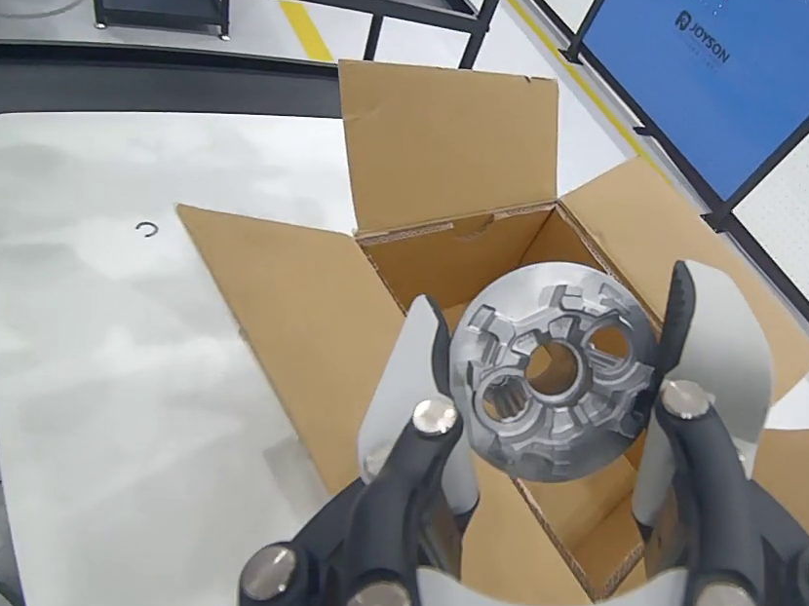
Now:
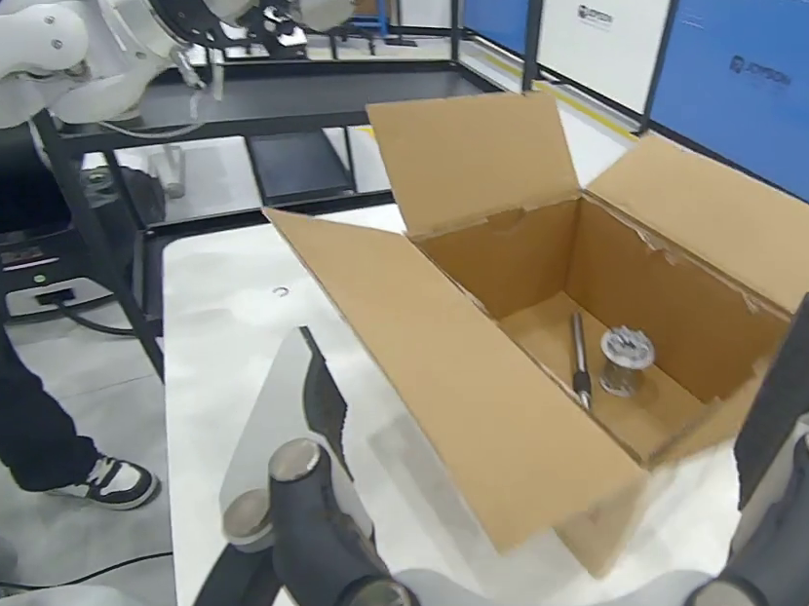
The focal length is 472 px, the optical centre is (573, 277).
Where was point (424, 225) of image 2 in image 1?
[379, 225]
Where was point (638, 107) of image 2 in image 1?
[574, 25]
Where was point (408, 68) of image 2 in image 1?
out of view
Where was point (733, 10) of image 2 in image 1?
out of view
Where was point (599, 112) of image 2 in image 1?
[534, 17]
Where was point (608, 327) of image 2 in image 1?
hidden
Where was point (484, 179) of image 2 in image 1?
[461, 177]
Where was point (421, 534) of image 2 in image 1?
hidden
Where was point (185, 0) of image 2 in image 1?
out of view
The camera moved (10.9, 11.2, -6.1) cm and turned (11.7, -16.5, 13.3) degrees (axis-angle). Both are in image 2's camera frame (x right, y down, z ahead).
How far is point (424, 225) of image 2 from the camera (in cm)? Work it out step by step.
Match in image 1: (379, 225)
Lens distortion: small
With the camera's turn undone = (379, 225) rotated by (-11.7, 16.5, -13.3) degrees = (528, 350)
Disparity in y = 350 - 225 = 125 px
Pixels from centre = 350 - 277 = 73 px
Depth = (focal length * move down - pixels from centre * move ahead) / disparity = (472 * 11.2 - 73 * (-6.1)) / 125 = (5286.4 - (-445.3)) / 125 = 5731.7 / 125 = 45.9 cm
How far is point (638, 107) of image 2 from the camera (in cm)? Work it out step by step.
Match in image 1: (574, 25)
Lens distortion: too large to triangulate
Depth ≈ 301.1 cm
